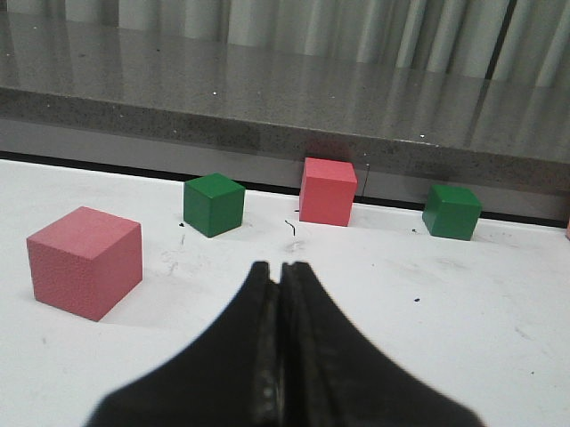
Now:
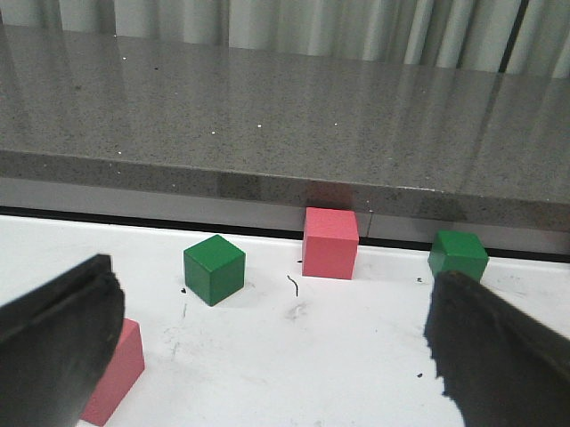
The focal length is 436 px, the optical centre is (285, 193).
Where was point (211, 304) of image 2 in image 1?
[209, 236]
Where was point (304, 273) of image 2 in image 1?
[301, 219]
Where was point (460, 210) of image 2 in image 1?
[454, 166]
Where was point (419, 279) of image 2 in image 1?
[413, 230]
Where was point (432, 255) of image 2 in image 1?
[425, 213]
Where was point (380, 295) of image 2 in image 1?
[377, 240]
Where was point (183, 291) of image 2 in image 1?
[182, 225]
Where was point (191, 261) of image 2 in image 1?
[190, 191]
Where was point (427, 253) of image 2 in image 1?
[421, 212]
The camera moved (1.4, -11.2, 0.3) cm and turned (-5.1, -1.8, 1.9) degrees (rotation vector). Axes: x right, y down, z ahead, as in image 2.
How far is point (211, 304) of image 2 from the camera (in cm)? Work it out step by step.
In image 1: (209, 236)
Lens distortion: small
Without the rotation = (209, 236) rotated by (5.1, 1.8, -1.9) degrees = (224, 199)
Disparity in y = 199 − 304 = -105 px
Pixels from centre = 199 − 193 = 6 px
Depth = (focal length × move down − pixels from centre × move ahead) / disparity = (436 × (-11.2) − 6 × 0.3) / (-105) = (-4883.2 − 1.8) / (-105) = -4885 / (-105) = 46.5 cm
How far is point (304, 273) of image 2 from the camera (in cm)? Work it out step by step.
In image 1: (301, 219)
Lens distortion: small
Without the rotation = (301, 219) rotated by (5.1, 1.8, -1.9) degrees = (315, 179)
Disparity in y = 179 − 273 = -94 px
Pixels from centre = 179 − 193 = -14 px
Depth = (focal length × move down − pixels from centre × move ahead) / disparity = (436 × (-11.2) − (-14) × 0.3) / (-94) = (-4883.2 − (-4.2)) / (-94) = -4879 / (-94) = 51.9 cm
